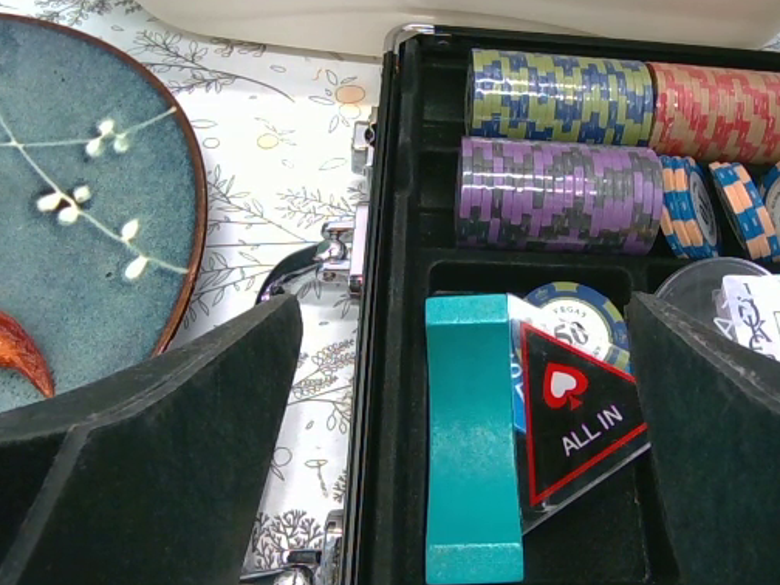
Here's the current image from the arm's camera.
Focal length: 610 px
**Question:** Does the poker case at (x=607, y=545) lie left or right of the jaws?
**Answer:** Right, no doubt.

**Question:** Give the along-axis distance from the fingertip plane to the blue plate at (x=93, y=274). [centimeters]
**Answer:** Still 3.4 centimeters.

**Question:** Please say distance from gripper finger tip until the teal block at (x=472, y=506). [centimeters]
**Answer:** Close to 5.5 centimeters.

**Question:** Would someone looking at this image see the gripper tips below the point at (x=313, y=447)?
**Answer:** No.

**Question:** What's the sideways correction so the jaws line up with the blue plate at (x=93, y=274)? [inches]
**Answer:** 4.8 inches to the left, roughly.

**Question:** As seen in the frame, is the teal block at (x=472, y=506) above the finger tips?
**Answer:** No.

